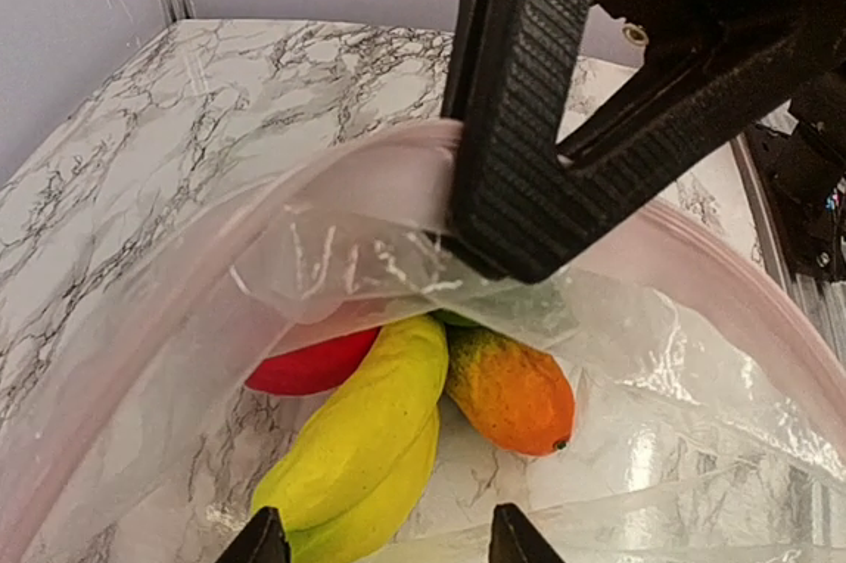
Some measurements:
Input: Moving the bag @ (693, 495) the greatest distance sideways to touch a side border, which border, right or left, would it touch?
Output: Left
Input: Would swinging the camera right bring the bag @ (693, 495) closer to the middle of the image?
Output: Yes
